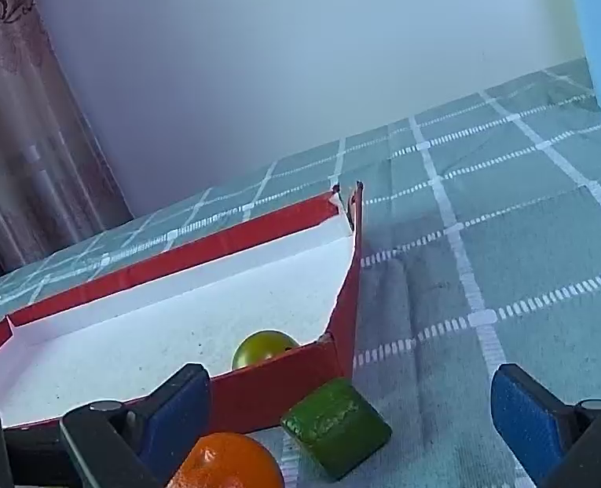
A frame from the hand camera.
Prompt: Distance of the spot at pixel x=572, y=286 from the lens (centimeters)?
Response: 24.8cm.

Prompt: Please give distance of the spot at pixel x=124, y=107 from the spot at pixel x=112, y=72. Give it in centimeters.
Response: 9.4cm.

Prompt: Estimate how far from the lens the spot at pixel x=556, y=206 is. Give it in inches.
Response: 12.8in.

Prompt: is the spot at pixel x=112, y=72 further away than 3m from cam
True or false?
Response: False.

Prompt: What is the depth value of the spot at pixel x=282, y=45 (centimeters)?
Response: 119.4cm.

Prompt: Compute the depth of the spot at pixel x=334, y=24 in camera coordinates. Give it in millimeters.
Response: 1133mm.

